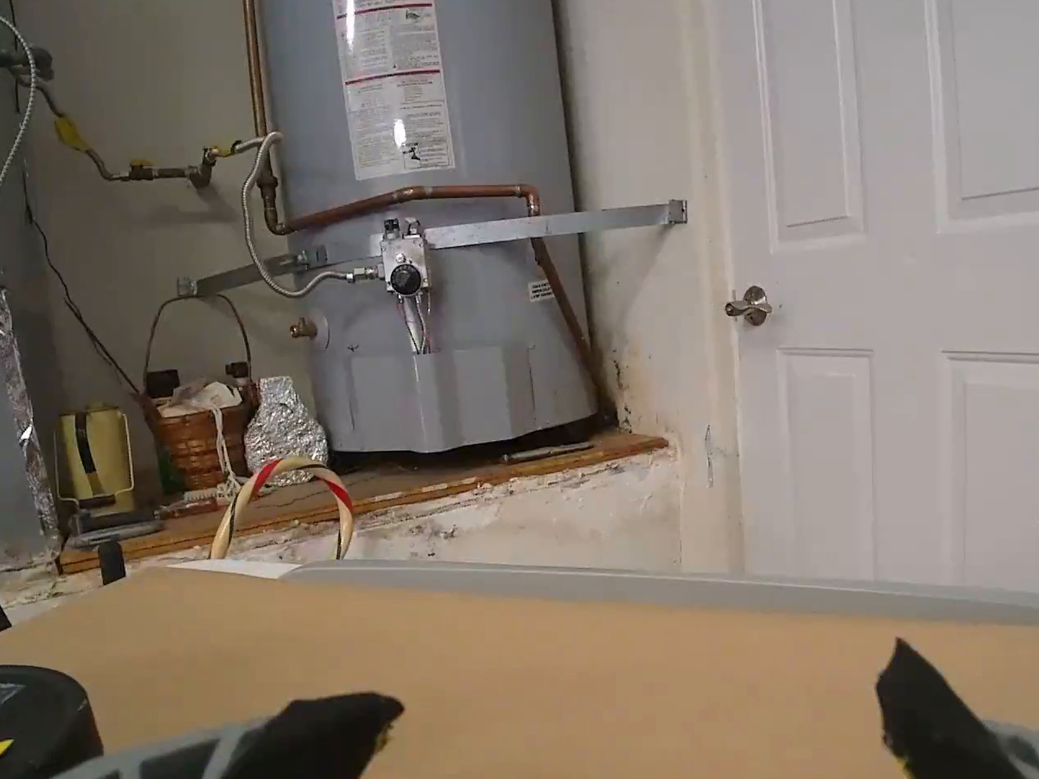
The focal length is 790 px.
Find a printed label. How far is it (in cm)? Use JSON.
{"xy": [391, 64], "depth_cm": 139.5}
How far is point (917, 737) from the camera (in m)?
0.097
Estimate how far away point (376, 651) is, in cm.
34.1
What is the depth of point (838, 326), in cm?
126.1
